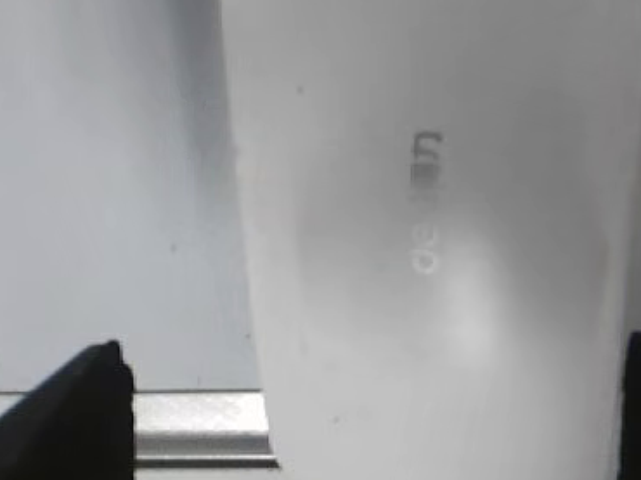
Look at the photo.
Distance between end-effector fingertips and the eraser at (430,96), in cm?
4.9 cm.
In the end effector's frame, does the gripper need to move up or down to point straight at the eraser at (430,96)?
Up.
